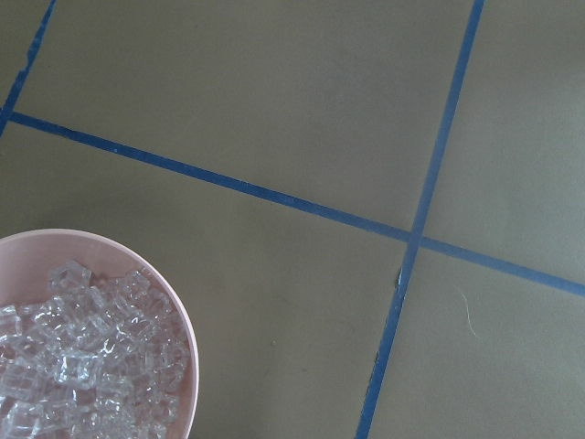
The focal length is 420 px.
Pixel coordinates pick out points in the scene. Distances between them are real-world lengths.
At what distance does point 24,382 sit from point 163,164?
208mm

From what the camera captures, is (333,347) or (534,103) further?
(534,103)

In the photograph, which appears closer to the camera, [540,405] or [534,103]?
[540,405]

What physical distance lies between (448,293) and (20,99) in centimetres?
44.0

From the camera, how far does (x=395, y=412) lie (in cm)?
36.4

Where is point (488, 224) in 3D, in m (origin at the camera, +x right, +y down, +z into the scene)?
(0.180, 0.006, 0.390)

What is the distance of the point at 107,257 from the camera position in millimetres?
323

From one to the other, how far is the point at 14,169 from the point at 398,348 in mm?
388

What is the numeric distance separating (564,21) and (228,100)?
346 mm

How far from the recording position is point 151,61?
0.41 m

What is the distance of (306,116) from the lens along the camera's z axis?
40.4cm

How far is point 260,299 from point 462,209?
0.20 meters

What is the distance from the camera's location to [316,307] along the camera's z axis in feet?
1.24

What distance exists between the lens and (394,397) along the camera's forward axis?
36.6 cm

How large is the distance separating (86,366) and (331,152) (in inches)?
10.72

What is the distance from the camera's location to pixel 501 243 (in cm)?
38.7

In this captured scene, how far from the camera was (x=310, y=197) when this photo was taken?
1.285 feet

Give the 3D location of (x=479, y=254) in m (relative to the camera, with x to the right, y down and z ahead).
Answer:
(0.169, 0.033, 0.386)

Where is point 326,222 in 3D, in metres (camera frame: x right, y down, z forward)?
(0.030, 0.004, 0.388)

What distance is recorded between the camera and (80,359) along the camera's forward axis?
323 millimetres
